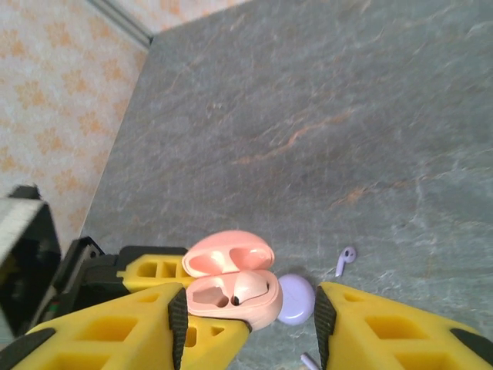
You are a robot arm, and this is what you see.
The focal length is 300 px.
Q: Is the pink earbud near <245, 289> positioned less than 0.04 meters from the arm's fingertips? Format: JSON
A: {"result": false}
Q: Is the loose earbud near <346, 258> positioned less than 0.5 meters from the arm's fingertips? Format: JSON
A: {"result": true}
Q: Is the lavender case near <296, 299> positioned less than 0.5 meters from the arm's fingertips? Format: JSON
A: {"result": true}
